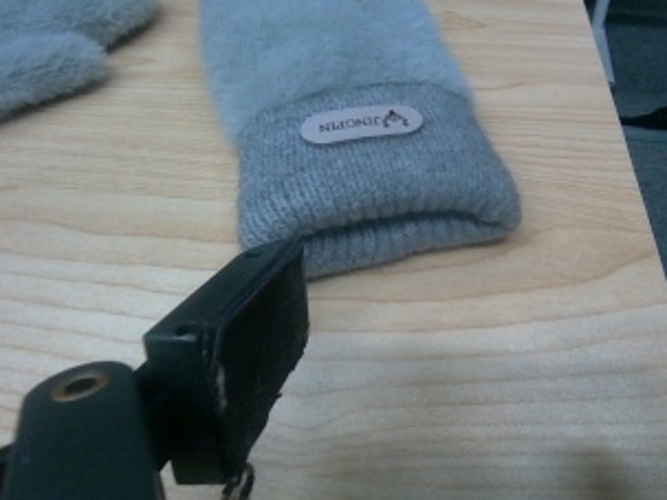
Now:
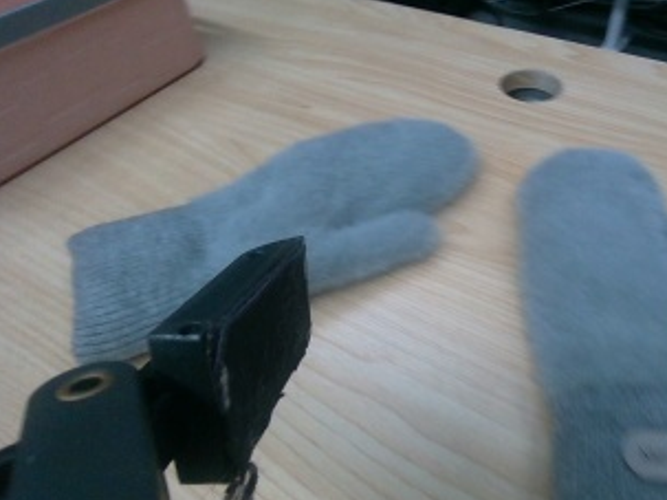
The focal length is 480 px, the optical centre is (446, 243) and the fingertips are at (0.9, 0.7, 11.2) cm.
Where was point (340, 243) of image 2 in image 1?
out of view
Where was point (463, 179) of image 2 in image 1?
[134, 8]
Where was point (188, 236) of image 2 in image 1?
out of view
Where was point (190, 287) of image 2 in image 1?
out of view
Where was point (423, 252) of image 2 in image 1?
[84, 76]
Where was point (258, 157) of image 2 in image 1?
out of view
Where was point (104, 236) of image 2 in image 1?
out of view
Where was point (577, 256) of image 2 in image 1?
[248, 10]
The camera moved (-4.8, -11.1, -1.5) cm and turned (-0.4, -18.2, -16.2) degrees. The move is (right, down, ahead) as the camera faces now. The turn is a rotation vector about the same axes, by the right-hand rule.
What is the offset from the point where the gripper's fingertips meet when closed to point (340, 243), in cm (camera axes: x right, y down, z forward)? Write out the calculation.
In image 1: out of view, so can't triangulate
Estimated depth ~ 24.6 cm
Right of the camera = (x - centre x) * depth / focal length = (340 - 446) * 24.6 / 480 = -5.4 cm
Down from the camera = (y - centre y) * depth / focal length = (243 - 243) * 24.6 / 480 = 0.0 cm
From the fingertips = (right, down, depth) - fingertips = (-5.4, 0.0, 24.6) - (0.9, 0.7, 11.2) = (-6.3, -0.7, 13.4) cm
Between the fingers? no
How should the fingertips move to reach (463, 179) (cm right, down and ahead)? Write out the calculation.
In image 1: (134, 8)
Lens distortion: small
With the camera's turn undone = (134, 8) rotated by (0.4, 18.2, 16.2) degrees = (382, -18)
Parallax in y = -18 - 179 = -197 px
Pixels from centre = -18 - 243 = -261 px
Depth = (focal length * move down - pixels from centre * move ahead) / parallax = (480 * (-11.1) - (-261) * (-1.5)) / (-197) = (-5328 - 391.5) / (-197) = -5719.5 / (-197) = 29.0 cm
Right of the camera = (x - centre x) * depth / focal length = (463 - 446) * 29.0 / 480 = 1.0 cm
Down from the camera = (y - centre y) * depth / focal length = (179 - 243) * 29.0 / 480 = -3.9 cm
From the fingertips = (right, down, depth) - fingertips = (1.0, -3.9, 29.0) - (0.9, 0.7, 11.2) = (0.1, -4.6, 17.8) cm
Between the fingers? no
